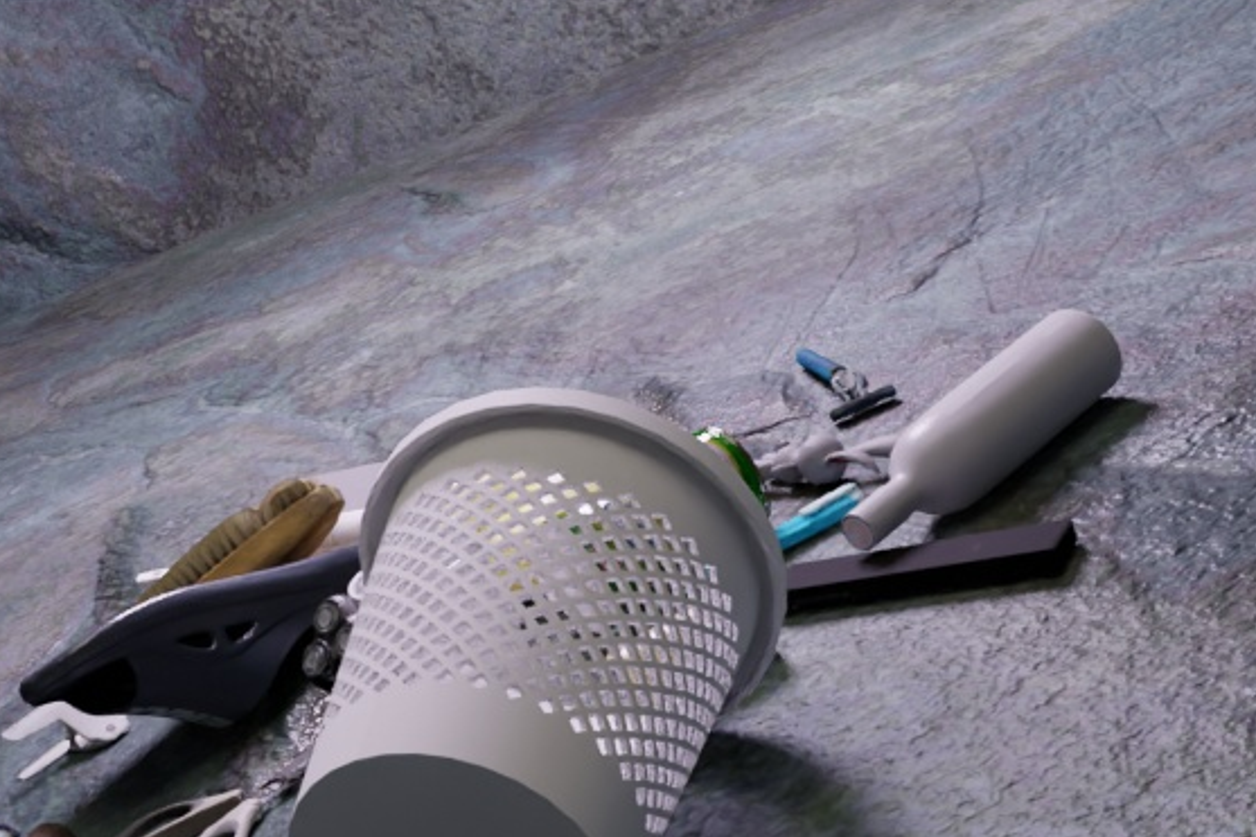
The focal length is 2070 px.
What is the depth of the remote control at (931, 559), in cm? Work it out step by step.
Opposite edges: (788, 591), (1075, 545)
Physical size parallel to the image plane: about 14.2 cm
Size in the image = sqrt((1075 - 788)^2 + (591 - 545)^2) = 291 px
Depth = focal length * physical size / size in the image = 2070 * 14.2 / 291 = 101.0 cm
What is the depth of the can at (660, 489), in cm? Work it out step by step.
Opposite edges: (543, 421), (774, 635)
Physical size parallel to the image plane: about 17.2 cm
Size in the image = sqrt((774 - 543)^2 + (635 - 421)^2) = 315 px
Depth = focal length * physical size / size in the image = 2070 * 17.2 / 315 = 113.0 cm
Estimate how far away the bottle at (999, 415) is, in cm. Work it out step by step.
Opposite edges: (845, 541), (1107, 328)
Physical size parallel to the image plane: about 17.4 cm
Size in the image = sqrt((1107 - 845)^2 + (541 - 328)^2) = 338 px
Depth = focal length * physical size / size in the image = 2070 * 17.4 / 338 = 106.6 cm
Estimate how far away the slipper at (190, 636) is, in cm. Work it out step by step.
Opposite edges: (32, 673), (345, 591)
Physical size parallel to the image plane: about 19.6 cm
Size in the image = sqrt((345 - 32)^2 + (673 - 591)^2) = 324 px
Depth = focal length * physical size / size in the image = 2070 * 19.6 / 324 = 125.2 cm
